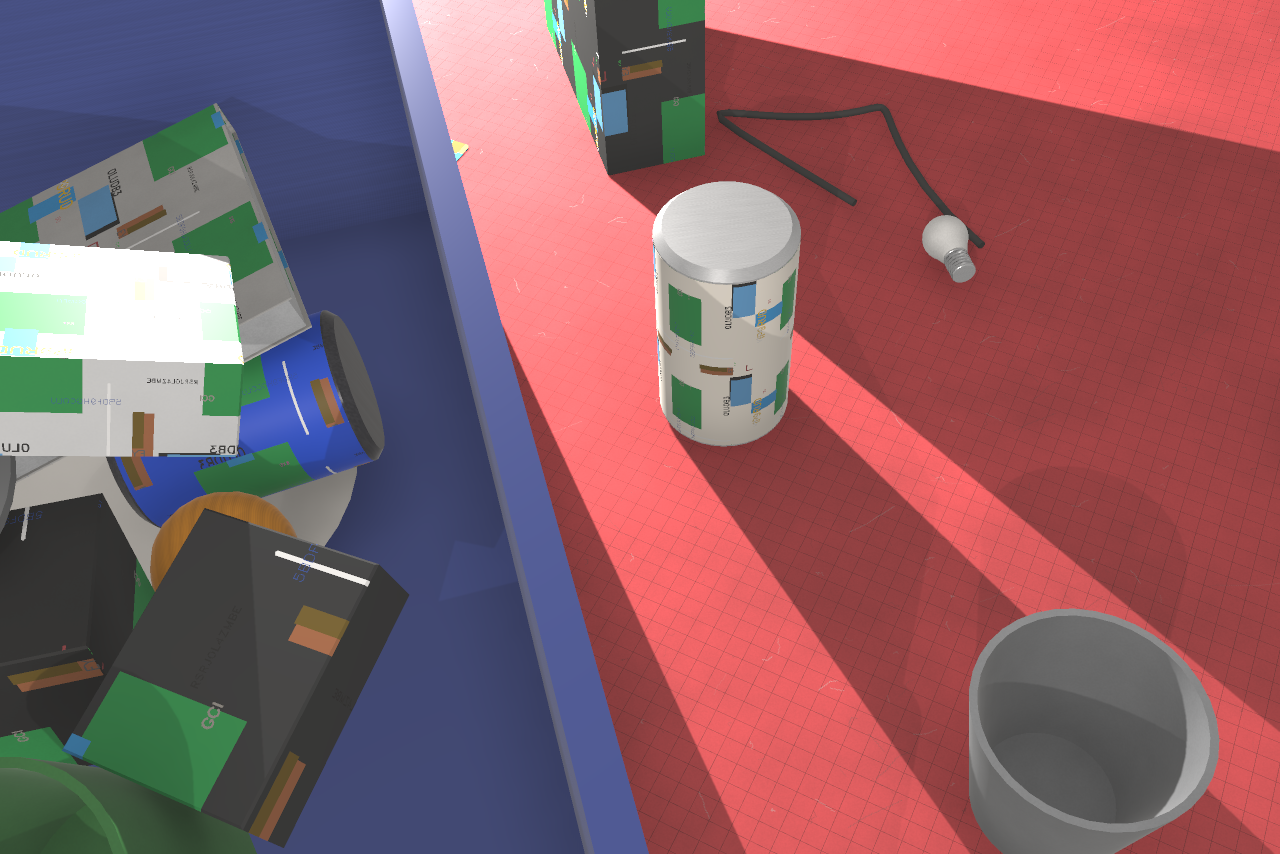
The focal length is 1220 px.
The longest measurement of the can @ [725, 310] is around 13 centimetres.
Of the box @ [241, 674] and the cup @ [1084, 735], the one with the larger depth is the cup.
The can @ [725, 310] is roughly 6 centimetres across.
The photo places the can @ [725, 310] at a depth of 54 centimetres.
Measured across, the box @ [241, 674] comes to 8 centimetres.
